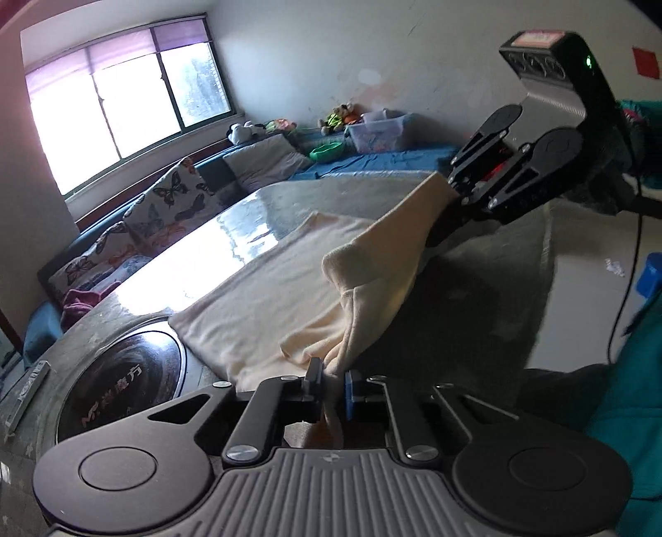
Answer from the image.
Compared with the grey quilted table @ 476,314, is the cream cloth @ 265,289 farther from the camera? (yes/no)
yes

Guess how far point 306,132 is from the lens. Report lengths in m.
2.44

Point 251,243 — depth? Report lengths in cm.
50

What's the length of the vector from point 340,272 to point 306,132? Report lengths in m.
2.65

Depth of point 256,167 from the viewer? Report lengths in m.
2.16

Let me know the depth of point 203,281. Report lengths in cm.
43

